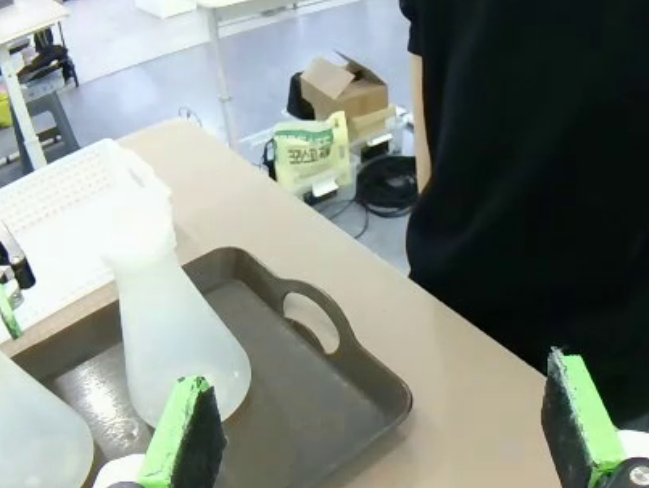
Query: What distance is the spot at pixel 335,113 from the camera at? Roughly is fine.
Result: About 2.08 m
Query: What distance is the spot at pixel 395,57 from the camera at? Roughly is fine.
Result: About 3.56 m
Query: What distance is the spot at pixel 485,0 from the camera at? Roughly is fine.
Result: About 0.38 m
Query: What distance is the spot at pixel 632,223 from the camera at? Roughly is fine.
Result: About 0.39 m
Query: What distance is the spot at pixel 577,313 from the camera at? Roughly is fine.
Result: About 0.46 m
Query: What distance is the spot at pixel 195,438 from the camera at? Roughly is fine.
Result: About 0.12 m
